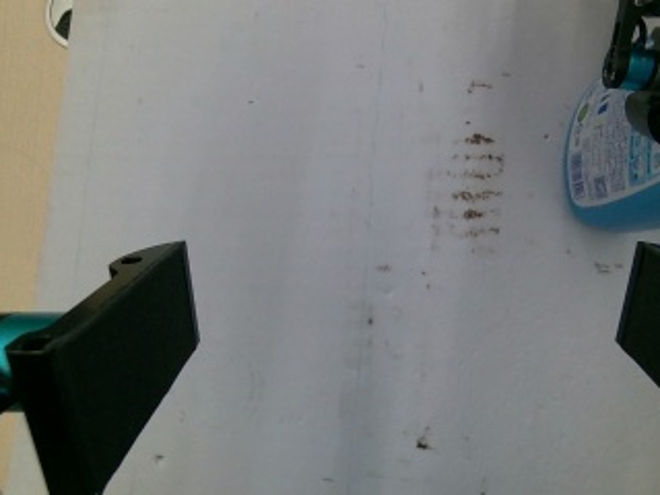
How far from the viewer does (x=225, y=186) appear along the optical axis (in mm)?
280

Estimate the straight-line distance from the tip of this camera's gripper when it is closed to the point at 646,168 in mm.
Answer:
135

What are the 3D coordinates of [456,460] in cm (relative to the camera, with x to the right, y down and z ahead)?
(7.2, 12.1, 24.8)

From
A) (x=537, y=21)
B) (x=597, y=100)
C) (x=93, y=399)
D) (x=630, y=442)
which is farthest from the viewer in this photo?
(x=537, y=21)

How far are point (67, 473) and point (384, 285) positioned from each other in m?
0.209

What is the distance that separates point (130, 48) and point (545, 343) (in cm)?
31.4

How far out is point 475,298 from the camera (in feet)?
0.834

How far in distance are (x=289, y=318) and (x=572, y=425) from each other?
0.173m

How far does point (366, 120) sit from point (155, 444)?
0.756 feet

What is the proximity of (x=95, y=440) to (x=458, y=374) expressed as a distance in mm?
219

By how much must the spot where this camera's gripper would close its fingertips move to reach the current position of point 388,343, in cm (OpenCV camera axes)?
(1.6, 4.8, 14.7)

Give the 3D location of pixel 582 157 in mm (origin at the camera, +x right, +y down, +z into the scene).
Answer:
(132, -47, 222)

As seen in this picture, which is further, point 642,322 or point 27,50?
point 27,50

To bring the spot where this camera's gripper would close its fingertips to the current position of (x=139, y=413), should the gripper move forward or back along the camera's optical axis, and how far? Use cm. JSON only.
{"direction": "back", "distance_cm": 3.3}

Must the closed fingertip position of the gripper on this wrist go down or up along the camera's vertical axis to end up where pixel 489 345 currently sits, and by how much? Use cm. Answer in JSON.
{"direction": "down", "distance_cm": 4.9}

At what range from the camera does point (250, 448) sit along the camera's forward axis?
26.5 cm

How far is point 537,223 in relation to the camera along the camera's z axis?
0.253m

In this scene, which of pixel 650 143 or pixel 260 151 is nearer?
pixel 650 143

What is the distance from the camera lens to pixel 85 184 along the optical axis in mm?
293

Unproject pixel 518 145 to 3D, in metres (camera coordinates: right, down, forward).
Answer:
(0.113, -0.061, 0.258)

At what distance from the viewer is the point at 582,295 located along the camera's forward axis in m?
0.246

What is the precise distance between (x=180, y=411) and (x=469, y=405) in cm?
16.9

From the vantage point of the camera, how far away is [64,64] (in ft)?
0.993

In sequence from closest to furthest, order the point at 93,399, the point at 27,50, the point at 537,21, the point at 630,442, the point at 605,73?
1. the point at 93,399
2. the point at 605,73
3. the point at 630,442
4. the point at 537,21
5. the point at 27,50

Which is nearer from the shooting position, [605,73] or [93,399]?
[93,399]

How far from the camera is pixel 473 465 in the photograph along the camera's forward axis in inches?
9.72

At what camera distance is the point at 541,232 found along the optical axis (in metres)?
0.252
